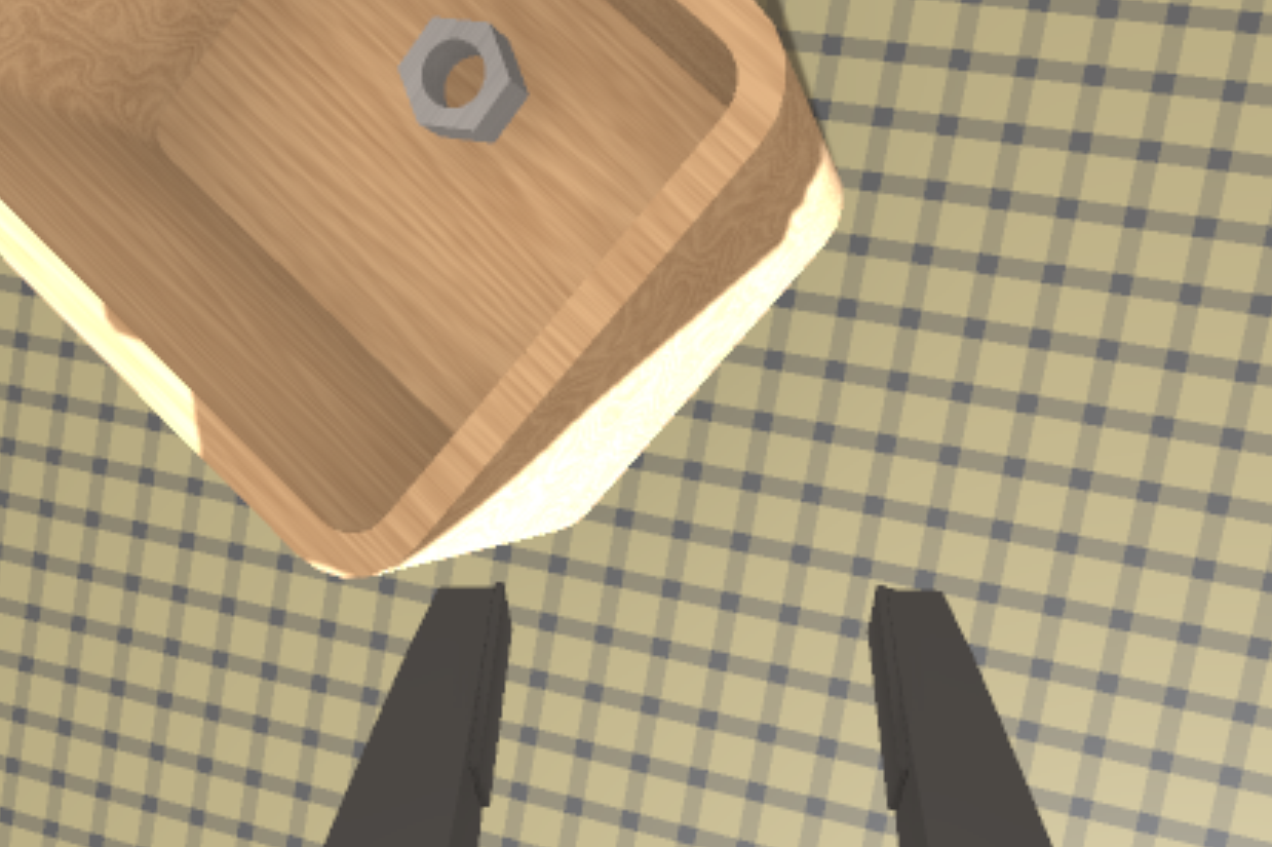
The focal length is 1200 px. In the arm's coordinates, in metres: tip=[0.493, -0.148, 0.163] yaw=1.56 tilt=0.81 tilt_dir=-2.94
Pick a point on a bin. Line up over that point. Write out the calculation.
Bin: pixel (235, 115)
Going straight down, the gripper lands at: (786, 543)
Offset right in the image: about -0.111 m
Offset up in the image: about 0.083 m
Image right, in the arm's axes = (cos(yaw), sin(yaw)) = (cos(1.56), sin(1.56)) = (0.011, 1.000)
Image up, in the arm's axes = (-sin(yaw), cos(yaw)) = (-1.000, 0.011)
Move = offset right * image right + offset up * image up = -0.111 * (0.011, 1.000) + 0.083 * (-1.000, 0.011) = (-0.084, -0.110) m
Target = tip + move = (0.493, -0.148) + (-0.084, -0.110) = (0.409, -0.258) m
Distance to move = sqrt((-0.084)^2 + (-0.110)^2) = 0.138 m
Lined up before moving (within 0.02 m)? 0.138 >= 0.02, so no
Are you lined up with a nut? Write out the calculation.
Nut: pixel (441, 60)
Going straight down, the gripper lands at: (786, 543)
Offset right in the image: about -0.065 m
Offset up in the image: about 0.089 m
Image right, in the arm's axes = (cos(yaw), sin(yaw)) = (cos(1.56), sin(1.56)) = (0.011, 1.000)
Image up, in the arm's axes = (-sin(yaw), cos(yaw)) = (-1.000, 0.011)
Move = offset right * image right + offset up * image up = -0.065 * (0.011, 1.000) + 0.089 * (-1.000, 0.011) = (-0.090, -0.064) m
Target = tip + move = (0.493, -0.148) + (-0.090, -0.064) = (0.403, -0.212) m
Distance to move = sqrt((-0.090)^2 + (-0.064)^2) = 0.110 m
Lined up (within 0.02 m)? 0.110 >= 0.02, so no
